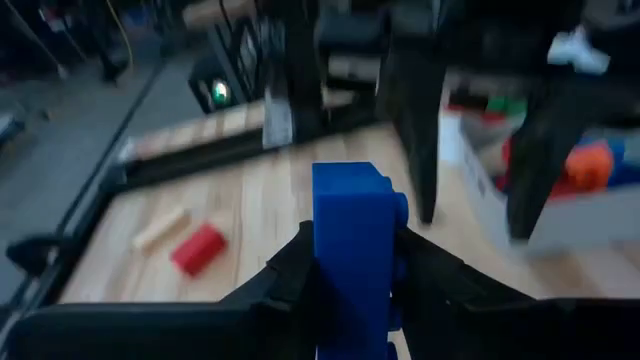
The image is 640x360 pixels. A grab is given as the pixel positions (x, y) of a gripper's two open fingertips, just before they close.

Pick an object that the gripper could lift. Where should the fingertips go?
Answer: [[136, 254], [191, 210]]

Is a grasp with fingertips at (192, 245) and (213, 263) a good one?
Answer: Yes

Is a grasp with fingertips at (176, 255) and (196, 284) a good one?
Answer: Yes

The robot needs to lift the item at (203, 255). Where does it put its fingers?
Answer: [[172, 271], [233, 236]]

